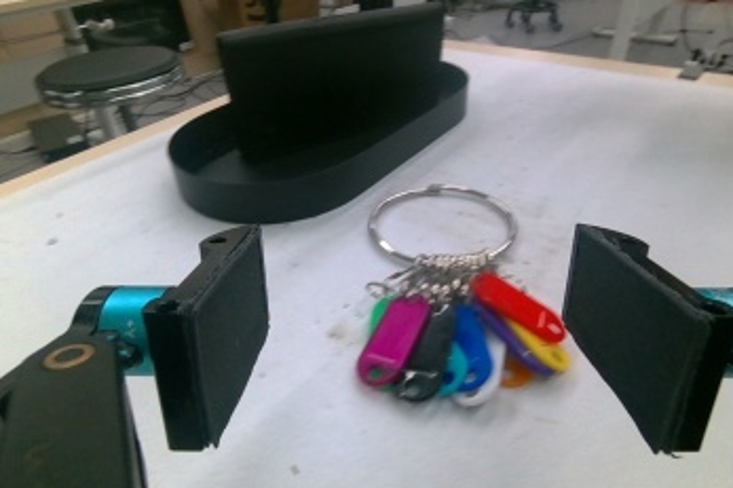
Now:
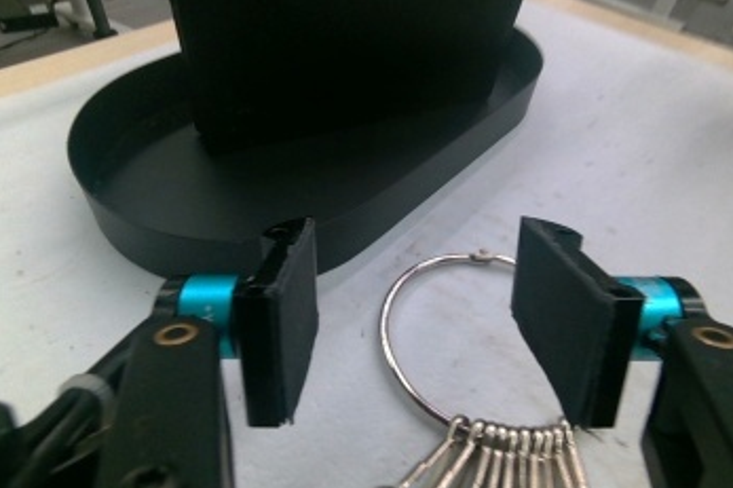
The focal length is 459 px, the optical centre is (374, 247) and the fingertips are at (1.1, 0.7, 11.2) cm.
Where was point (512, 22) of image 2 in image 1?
[438, 57]
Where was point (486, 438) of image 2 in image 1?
[437, 262]
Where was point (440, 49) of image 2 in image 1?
[390, 78]
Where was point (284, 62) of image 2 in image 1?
[293, 96]
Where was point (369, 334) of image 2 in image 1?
[363, 233]
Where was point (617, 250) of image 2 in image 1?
[530, 179]
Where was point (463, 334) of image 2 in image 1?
[424, 227]
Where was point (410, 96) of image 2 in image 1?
[377, 113]
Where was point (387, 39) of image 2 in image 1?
[354, 75]
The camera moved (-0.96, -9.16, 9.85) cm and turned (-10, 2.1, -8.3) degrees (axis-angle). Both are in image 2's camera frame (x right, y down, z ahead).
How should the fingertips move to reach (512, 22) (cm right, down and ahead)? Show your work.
In image 1: (438, 57)
Lens distortion: small
Corrected for the turn = (438, 57) rotated by (10, -2.1, 8.3) degrees = (461, -32)
Disparity in y = -32 - 22 = -54 px
Pixels from centre = -32 - 247 = -279 px
Depth = (focal length * move down - pixels from centre * move ahead) / disparity = (459 * (-9.16) - (-279) * 9.85) / (-54) = (-4204.44 - (-2748.15)) / (-54) = -1456.29 / (-54) = 27.0 cm
Right of the camera ≈ 8.2 cm
Down from the camera ≈ -13.3 cm
From the fingertips = (right, down, depth) - fingertips = (8.2, -13.3, 27.0) - (1.1, 0.7, 11.2) = (7.1, -14.0, 15.8) cm
Would the fingertips close on that exact spot? no
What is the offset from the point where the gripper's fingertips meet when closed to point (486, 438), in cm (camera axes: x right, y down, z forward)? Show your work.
In image 1: (437, 262)
Lens distortion: small
Corrected for the turn = (437, 262) rotated by (10, -2.1, 8.3) degrees = (423, 190)
Disparity in y = 190 - 438 = -248 px
Pixels from centre = 190 - 247 = -57 px
Depth = (focal length * move down - pixels from centre * move ahead) / disparity = (459 * (-9.16) - (-57) * 9.85) / (-248) = (-4204.44 - (-561.45)) / (-248) = -3642.99 / (-248) = 14.7 cm
Right of the camera = (x - centre x) * depth / focal length = (486 - 374) * 14.7 / 459 = 3.6 cm
Down from the camera = (y - centre y) * depth / focal length = (438 - 247) * 14.7 / 459 = 6.1 cm
From the fingertips = (right, down, depth) - fingertips = (3.6, 6.1, 14.7) - (1.1, 0.7, 11.2) = (2.5, 5.4, 3.5) cm
Would the fingertips close on that exact spot? no
